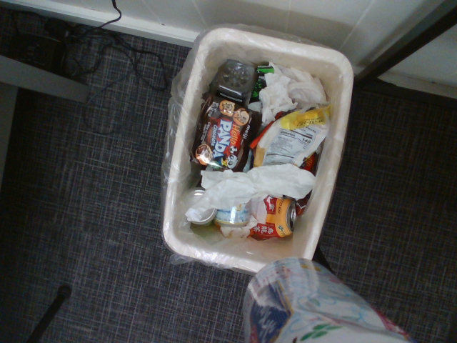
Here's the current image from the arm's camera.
Input: What's the distance between the can @ [280, 209] and the bin @ [243, 43]? A rough figure will do.
Output: 27cm
Input: is the can @ [280, 209] thinner than 3.6cm across
Output: No
